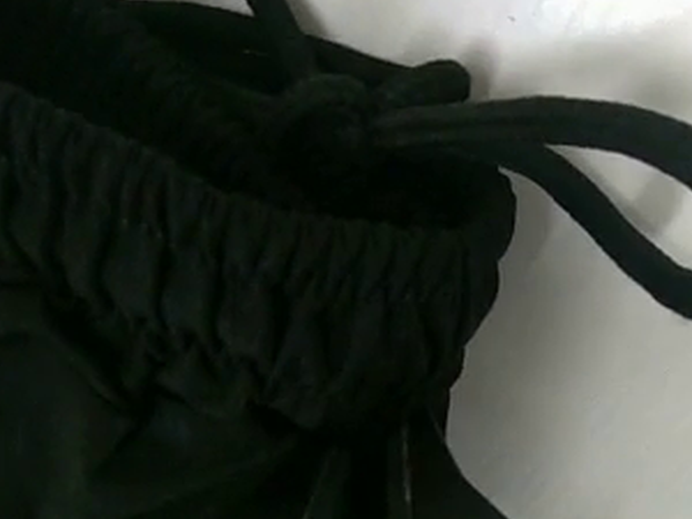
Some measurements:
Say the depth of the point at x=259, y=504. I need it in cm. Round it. 10
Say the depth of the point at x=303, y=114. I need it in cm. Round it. 13
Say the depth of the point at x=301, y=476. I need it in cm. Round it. 11
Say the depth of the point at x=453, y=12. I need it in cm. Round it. 13
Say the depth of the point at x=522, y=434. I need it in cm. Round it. 15
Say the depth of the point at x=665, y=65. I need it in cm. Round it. 12
